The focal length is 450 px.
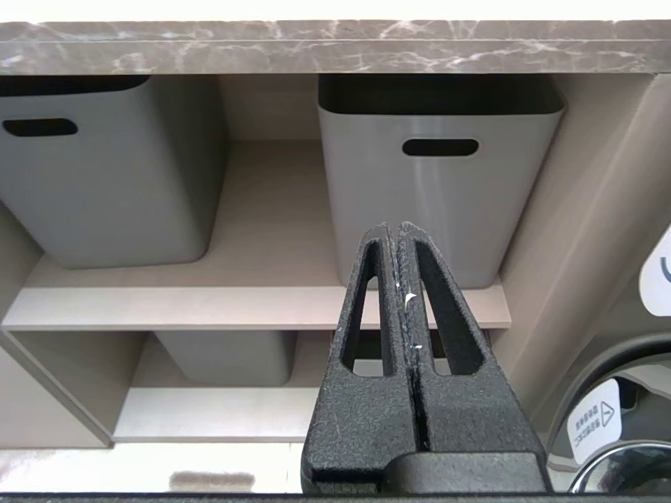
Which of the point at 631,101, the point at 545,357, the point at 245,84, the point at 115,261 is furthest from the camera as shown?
the point at 245,84

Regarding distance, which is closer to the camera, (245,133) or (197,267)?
(197,267)

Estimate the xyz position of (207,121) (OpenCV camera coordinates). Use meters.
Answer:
(-0.207, -0.210, 0.747)

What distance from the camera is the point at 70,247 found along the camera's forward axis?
67.0 centimetres

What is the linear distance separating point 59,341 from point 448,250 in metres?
0.647

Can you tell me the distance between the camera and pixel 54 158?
0.544 m

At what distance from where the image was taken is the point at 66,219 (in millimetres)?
624

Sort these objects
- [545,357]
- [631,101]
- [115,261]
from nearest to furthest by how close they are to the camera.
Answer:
[631,101] → [545,357] → [115,261]

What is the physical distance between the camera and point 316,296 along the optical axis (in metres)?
0.669

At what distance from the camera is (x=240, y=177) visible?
86.9 cm

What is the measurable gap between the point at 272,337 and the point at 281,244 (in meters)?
0.204

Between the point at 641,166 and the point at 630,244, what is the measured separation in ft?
0.281

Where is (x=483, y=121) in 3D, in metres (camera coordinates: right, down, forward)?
(0.143, -0.127, 0.438)

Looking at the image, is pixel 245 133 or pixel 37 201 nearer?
pixel 37 201

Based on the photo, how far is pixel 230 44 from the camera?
11.98 inches

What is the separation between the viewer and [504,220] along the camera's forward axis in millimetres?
545

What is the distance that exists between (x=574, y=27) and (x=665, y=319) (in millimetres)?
208

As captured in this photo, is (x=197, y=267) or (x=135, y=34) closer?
(x=135, y=34)

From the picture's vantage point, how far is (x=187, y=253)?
2.283ft

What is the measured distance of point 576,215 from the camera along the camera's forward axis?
0.431m

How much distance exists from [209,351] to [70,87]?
53.5cm

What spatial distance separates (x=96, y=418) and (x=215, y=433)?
22.5 cm

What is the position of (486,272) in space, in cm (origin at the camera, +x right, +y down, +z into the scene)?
(20.8, 2.8, 62.5)
